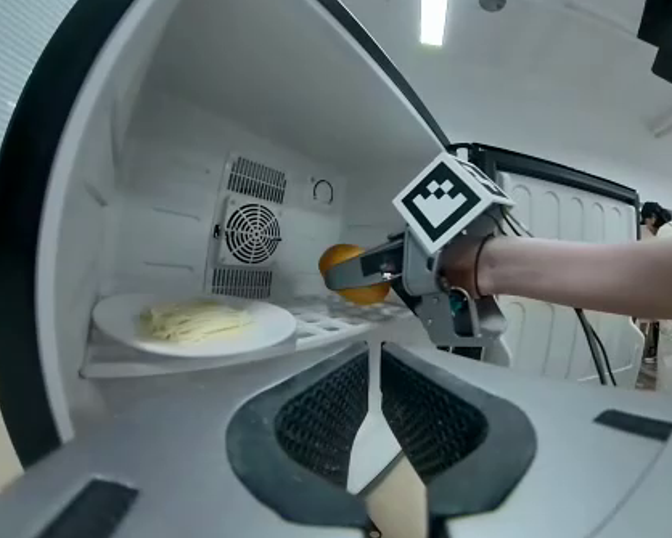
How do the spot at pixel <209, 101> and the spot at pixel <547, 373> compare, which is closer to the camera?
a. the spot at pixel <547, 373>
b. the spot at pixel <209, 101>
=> b
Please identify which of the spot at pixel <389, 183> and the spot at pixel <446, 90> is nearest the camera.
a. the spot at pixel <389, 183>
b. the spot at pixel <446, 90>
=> a
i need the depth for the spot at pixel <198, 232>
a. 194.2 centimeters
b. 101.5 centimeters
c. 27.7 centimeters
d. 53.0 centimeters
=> c
